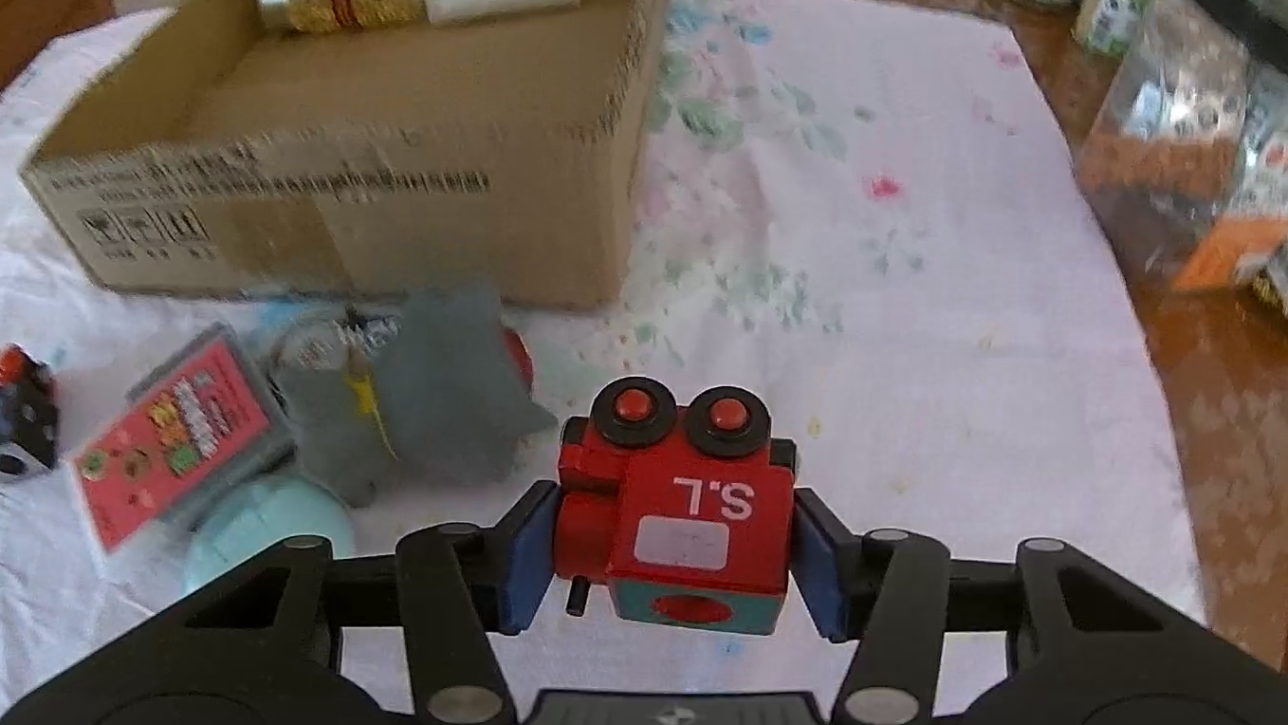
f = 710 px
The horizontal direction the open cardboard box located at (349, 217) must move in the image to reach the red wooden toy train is right.
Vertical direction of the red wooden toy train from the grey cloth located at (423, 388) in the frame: down
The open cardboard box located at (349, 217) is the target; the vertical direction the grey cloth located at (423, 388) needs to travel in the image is up.
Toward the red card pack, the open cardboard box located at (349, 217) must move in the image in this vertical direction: down.
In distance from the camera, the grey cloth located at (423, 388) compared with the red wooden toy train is farther.
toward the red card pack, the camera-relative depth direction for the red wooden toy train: farther
